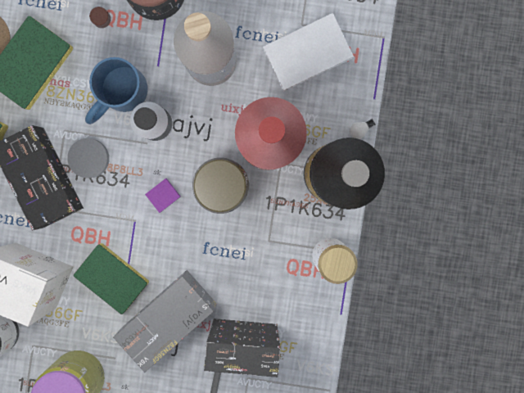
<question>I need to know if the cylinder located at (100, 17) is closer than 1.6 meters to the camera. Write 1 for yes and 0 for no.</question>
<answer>1</answer>
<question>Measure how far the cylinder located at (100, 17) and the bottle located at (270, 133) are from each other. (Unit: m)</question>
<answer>0.42 meters</answer>
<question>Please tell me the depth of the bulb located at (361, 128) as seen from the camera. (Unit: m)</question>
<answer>1.29 meters</answer>
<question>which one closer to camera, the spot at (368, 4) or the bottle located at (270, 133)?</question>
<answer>The bottle located at (270, 133)</answer>
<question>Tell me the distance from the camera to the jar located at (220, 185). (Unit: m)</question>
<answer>1.21 meters</answer>
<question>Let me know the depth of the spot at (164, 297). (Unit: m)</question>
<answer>1.24 meters</answer>
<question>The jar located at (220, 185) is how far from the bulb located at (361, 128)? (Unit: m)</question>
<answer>0.23 meters</answer>
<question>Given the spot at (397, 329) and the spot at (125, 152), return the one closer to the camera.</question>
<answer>The spot at (125, 152)</answer>
